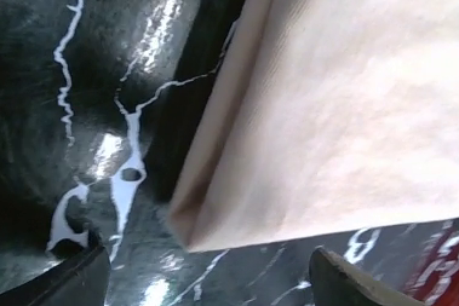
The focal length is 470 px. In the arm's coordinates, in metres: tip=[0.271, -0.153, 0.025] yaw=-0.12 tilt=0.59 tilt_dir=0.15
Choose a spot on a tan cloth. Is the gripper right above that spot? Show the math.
Tan cloth: pixel (411, 59)
Where the gripper would land: (176, 226)
Error right in the picture ≈ 0.084 m
Error up in the picture ≈ 0.045 m
Picture right, in the arm's axes = (cos(yaw), sin(yaw)) = (cos(-0.12), sin(-0.12)) = (0.993, -0.120)
Picture up, in the arm's axes = (-sin(yaw), cos(yaw)) = (0.120, 0.993)
Move = error right · picture right + error up · picture up = 0.084 · (0.993, -0.120) + 0.045 · (0.120, 0.993) = (0.089, 0.035) m
Target = tip + move = (0.271, -0.153) + (0.089, 0.035) = (0.360, -0.118) m
Distance to move = √(0.089² + 0.035²) = 0.096 m
Lined up (within 0.02 m)? 0.096 ≥ 0.02, so no
